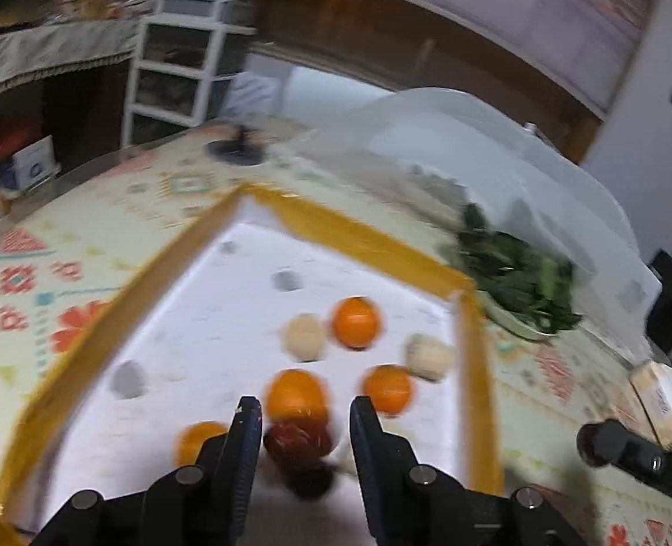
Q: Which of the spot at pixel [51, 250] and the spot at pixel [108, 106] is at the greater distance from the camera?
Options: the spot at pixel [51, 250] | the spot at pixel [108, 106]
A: the spot at pixel [108, 106]
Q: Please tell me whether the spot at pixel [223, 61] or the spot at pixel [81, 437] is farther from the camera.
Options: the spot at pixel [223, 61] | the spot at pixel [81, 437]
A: the spot at pixel [223, 61]
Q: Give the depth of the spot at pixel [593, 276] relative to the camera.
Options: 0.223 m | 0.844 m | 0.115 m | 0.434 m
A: 0.434 m
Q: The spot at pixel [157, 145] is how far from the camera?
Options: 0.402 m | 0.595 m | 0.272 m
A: 0.402 m
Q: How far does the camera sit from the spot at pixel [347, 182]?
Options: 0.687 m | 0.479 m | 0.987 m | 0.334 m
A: 0.479 m
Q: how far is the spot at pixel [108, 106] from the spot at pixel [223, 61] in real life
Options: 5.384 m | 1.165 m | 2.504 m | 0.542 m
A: 0.542 m
